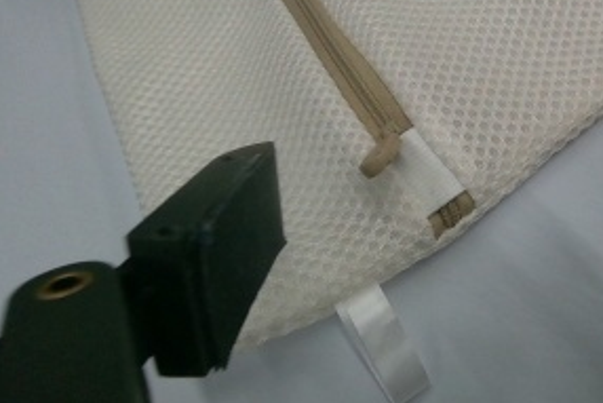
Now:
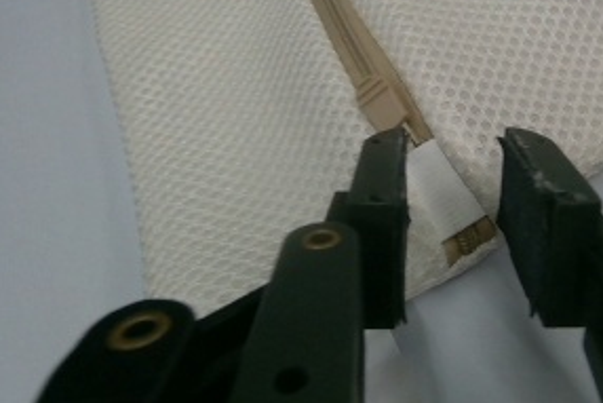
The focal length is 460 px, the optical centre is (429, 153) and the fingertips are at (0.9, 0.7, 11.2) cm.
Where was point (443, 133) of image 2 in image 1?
[422, 122]
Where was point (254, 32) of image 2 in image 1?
[242, 49]
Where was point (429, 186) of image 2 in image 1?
[413, 169]
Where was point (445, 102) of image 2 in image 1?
[422, 95]
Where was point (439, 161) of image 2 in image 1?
[420, 146]
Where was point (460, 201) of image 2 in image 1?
[441, 180]
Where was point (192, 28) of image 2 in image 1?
[183, 49]
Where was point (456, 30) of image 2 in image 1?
[427, 33]
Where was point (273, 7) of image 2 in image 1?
[258, 25]
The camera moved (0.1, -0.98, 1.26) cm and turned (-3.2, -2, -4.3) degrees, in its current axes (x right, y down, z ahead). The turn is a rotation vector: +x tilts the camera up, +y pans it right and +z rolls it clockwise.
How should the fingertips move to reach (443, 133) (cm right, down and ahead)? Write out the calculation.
In image 1: (422, 122)
Lens distortion: small
Without the rotation = (422, 122) rotated by (3.2, 2, 4.3) degrees = (441, 96)
Disparity in y = 96 - 133 = -37 px
Pixels from centre = 96 - 153 = -57 px
Depth = (focal length * move down - pixels from centre * move ahead) / disparity = (460 * (-0.98) - (-57) * 1.26) / (-37) = (-450.8 - (-71.82)) / (-37) = -378.98 / (-37) = 10.2 cm
Right of the camera = (x - centre x) * depth / focal length = (443 - 429) * 10.2 / 460 = 0.3 cm
Down from the camera = (y - centre y) * depth / focal length = (133 - 153) * 10.2 / 460 = -0.4 cm
From the fingertips = (right, down, depth) - fingertips = (0.3, -0.4, 10.2) - (0.9, 0.7, 11.2) = (-0.6, -1.1, -1.0) cm
Between the fingers? maybe
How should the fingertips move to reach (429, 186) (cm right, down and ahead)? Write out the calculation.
In image 1: (413, 169)
Lens distortion: small
Without the rotation = (413, 169) rotated by (3.2, 2, 4.3) degrees = (429, 143)
Disparity in y = 143 - 186 = -43 px
Pixels from centre = 143 - 153 = -10 px
Depth = (focal length * move down - pixels from centre * move ahead) / disparity = (460 * (-0.98) - (-10) * 1.26) / (-43) = (-450.8 - (-12.6)) / (-43) = -438.2 / (-43) = 10.2 cm
Right of the camera = (x - centre x) * depth / focal length = (429 - 429) * 10.2 / 460 = 0.0 cm
Down from the camera = (y - centre y) * depth / focal length = (186 - 153) * 10.2 / 460 = 0.7 cm
From the fingertips = (right, down, depth) - fingertips = (0.0, 0.7, 10.2) - (0.9, 0.7, 11.2) = (-0.9, 0.0, -1.0) cm
Between the fingers? yes
